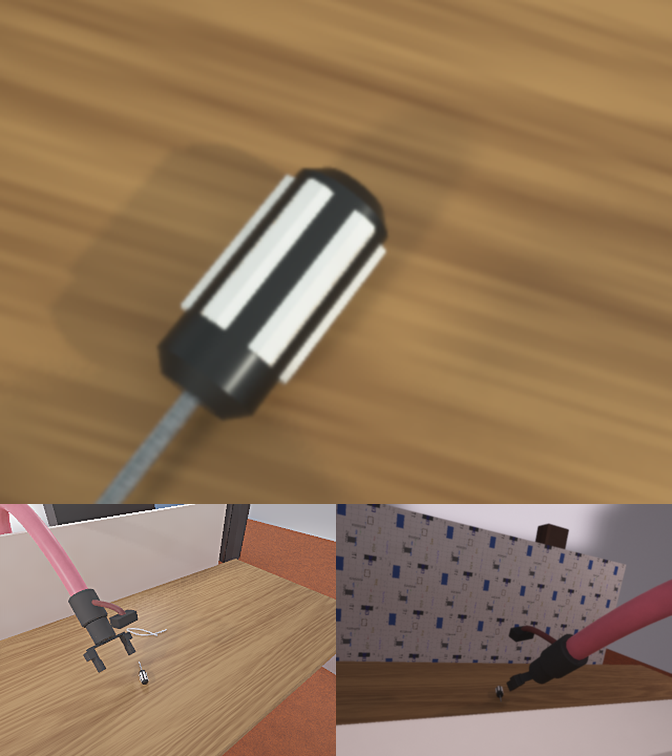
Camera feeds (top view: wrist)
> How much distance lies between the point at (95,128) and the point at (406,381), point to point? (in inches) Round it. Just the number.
3
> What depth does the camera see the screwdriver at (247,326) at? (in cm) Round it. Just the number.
15
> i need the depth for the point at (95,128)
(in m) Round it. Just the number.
0.18
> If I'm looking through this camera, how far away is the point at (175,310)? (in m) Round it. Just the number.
0.17
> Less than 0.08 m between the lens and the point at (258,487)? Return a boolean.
false
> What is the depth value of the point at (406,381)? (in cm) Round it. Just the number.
17
